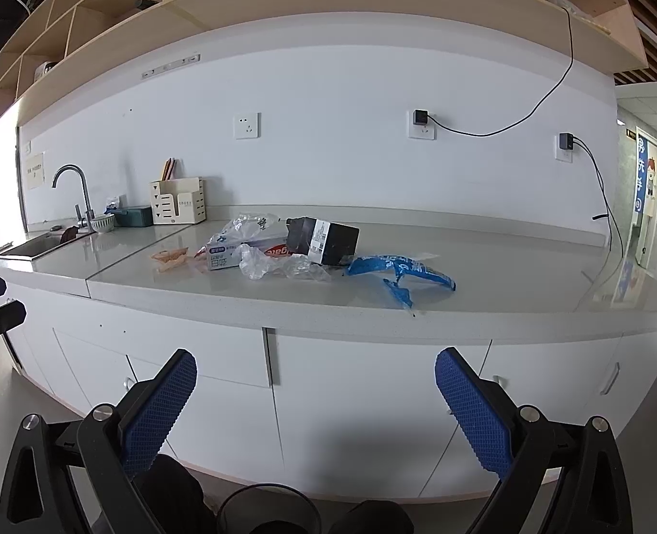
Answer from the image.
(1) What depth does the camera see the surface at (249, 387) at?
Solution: About 21.9 inches.
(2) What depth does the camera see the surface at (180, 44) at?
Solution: About 31.5 inches.
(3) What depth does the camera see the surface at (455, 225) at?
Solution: About 36.6 inches.
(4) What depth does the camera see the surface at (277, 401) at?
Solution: About 22.1 inches.
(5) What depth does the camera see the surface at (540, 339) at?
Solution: About 16.6 inches.
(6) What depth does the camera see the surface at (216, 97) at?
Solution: About 34.6 inches.
